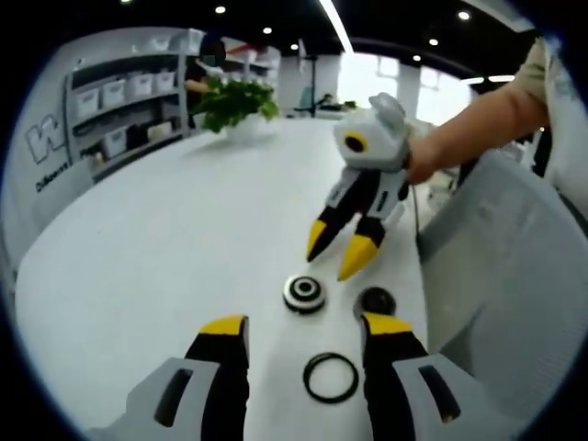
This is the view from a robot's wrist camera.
Q1. Which is further off, the point at (163, 234) or the point at (286, 98)?
A1. point at (286, 98)

Q2. Now find how far the point at (227, 218) is from the point at (431, 190). [cm] Just the number.
A2. 256.4

Q3. Depth estimate for the point at (227, 218), please. [cm] Just the number.
A3. 30.6

Q4. Which of the point at (396, 364) and the point at (431, 190) is the camera farther from?
A4. point at (431, 190)

Q5. Estimate depth: the point at (252, 68). [cm] Just the number.
A5. 277.1

Q6. How distant is the point at (396, 364) from the point at (286, 98) (cm)? Just the number.
A6. 516.2

